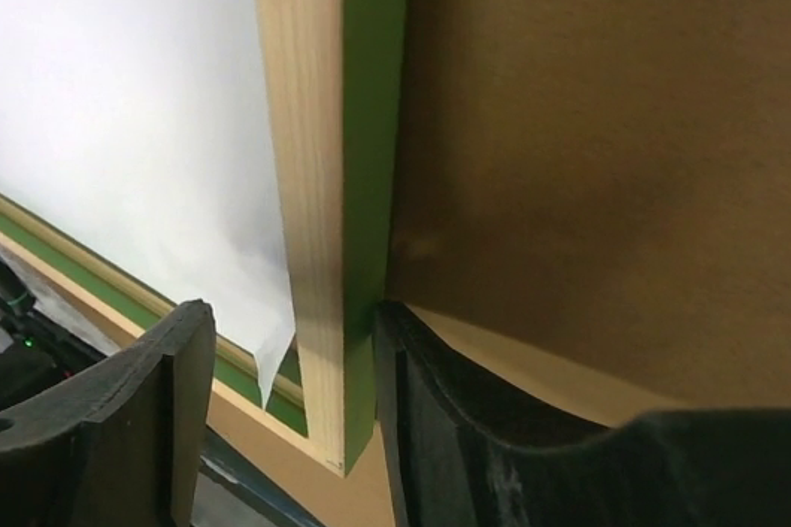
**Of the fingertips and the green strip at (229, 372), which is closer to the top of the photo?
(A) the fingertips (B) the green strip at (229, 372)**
(A)

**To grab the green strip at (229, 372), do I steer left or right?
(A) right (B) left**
(B)

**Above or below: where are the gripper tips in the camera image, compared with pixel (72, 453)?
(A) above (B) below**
(A)

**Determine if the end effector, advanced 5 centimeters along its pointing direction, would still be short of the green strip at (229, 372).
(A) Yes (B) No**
(B)

